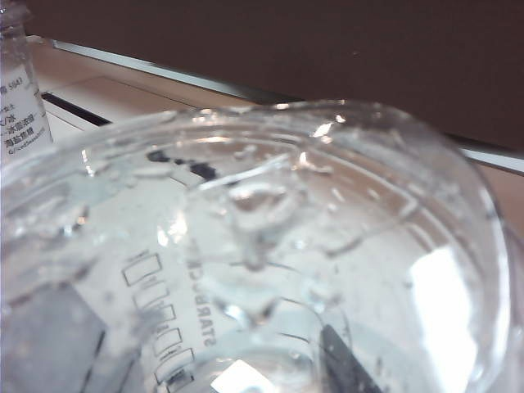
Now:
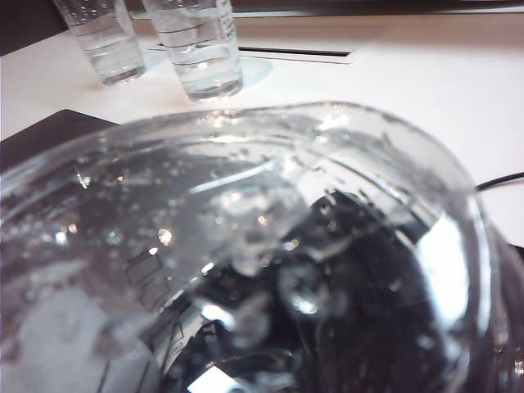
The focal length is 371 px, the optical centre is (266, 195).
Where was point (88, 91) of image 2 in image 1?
out of view
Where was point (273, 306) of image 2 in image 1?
moved
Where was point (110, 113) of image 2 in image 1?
out of view
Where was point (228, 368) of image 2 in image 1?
out of view
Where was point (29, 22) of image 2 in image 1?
out of view
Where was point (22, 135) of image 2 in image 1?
out of view
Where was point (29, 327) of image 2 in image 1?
out of view
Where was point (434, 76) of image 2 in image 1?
[348, 288]
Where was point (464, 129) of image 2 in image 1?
out of view
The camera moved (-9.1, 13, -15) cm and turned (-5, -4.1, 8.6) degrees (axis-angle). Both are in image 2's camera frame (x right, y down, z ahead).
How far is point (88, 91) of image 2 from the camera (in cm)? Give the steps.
Match in image 1: out of view, so can't triangulate
Estimated depth ≈ 53.1 cm
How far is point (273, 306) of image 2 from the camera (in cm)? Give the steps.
Match in image 1: it moved, so can't triangulate
Estimated depth ≈ 16.3 cm
